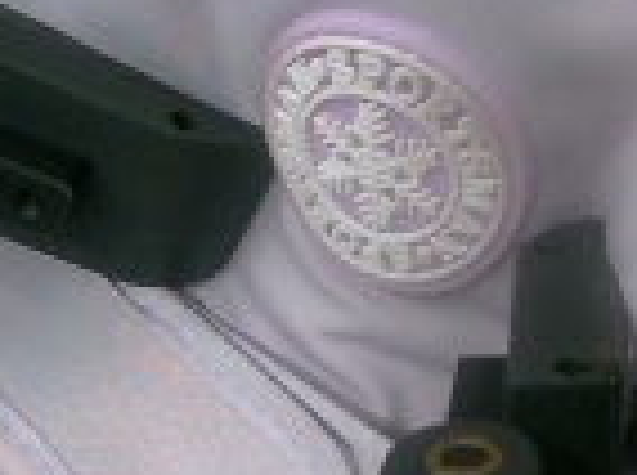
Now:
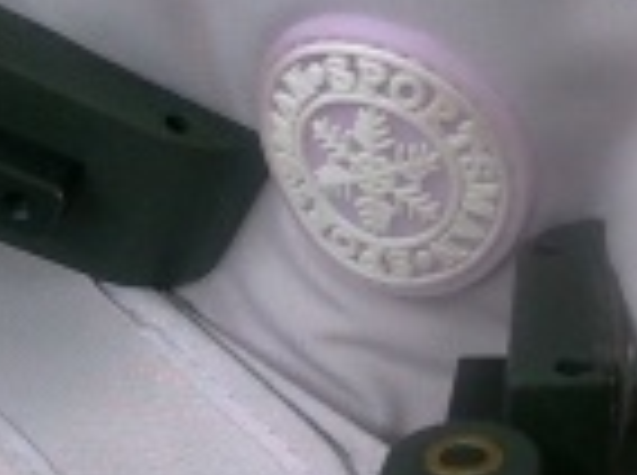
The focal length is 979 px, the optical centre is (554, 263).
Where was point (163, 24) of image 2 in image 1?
moved
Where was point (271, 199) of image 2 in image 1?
moved
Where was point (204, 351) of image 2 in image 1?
moved
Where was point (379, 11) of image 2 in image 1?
moved
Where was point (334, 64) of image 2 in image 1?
moved
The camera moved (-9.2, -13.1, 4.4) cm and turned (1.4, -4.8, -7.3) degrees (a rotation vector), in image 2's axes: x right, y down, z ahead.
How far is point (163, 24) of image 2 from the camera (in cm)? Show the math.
In image 1: it moved, so can't triangulate
Estimated depth ≈ 9.0 cm
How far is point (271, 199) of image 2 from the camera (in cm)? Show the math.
In image 1: it moved, so can't triangulate
Estimated depth ≈ 9.8 cm
